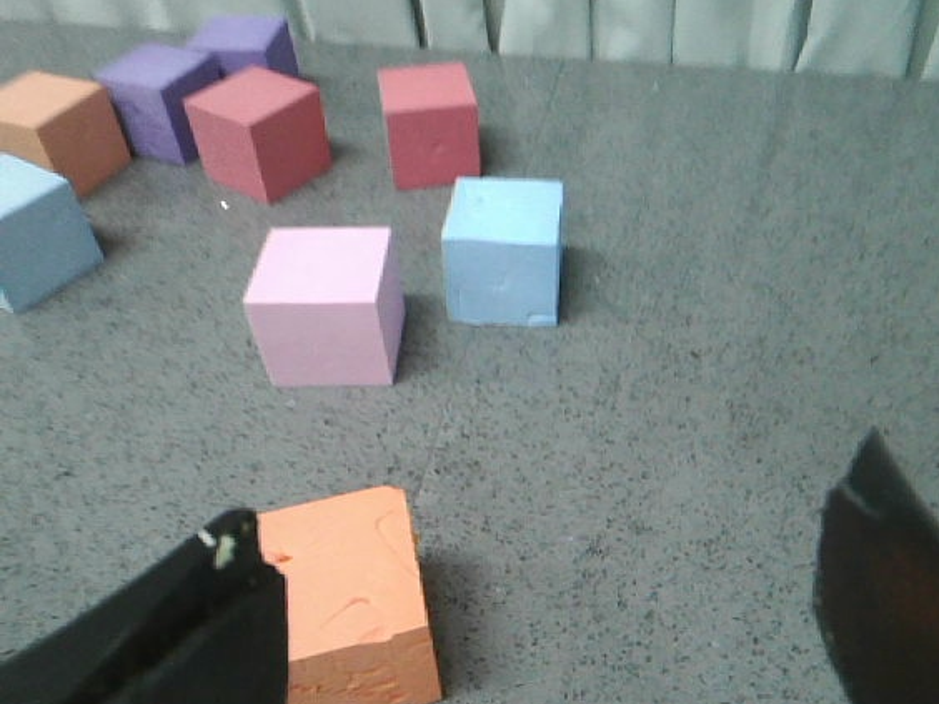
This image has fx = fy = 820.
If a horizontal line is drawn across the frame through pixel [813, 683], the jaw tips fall above it.
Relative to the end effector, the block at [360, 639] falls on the left.
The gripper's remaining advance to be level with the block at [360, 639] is 11.7 cm.
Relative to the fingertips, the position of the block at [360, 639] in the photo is lower.
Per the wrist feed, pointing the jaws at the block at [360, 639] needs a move down.
